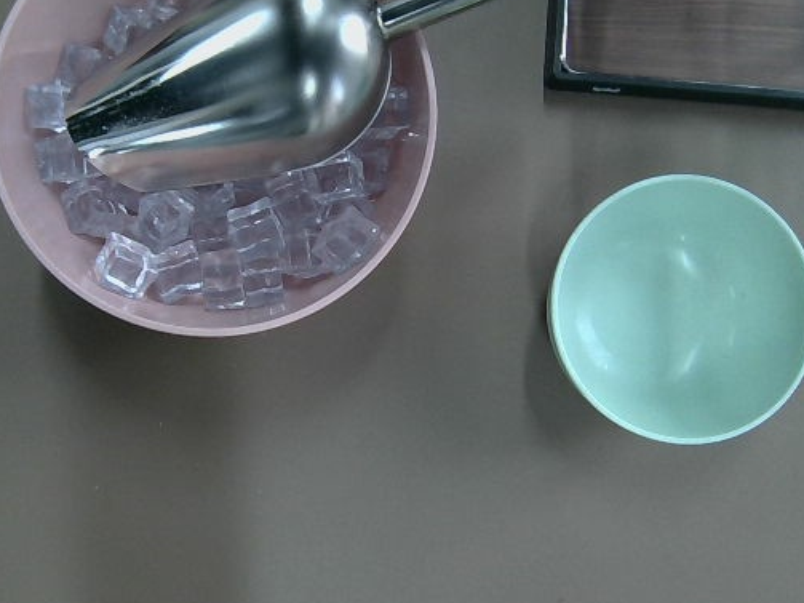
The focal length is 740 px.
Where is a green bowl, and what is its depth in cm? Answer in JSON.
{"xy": [683, 309], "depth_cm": 41.4}
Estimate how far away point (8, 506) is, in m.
0.41
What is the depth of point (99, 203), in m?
0.36
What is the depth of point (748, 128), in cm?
43.0
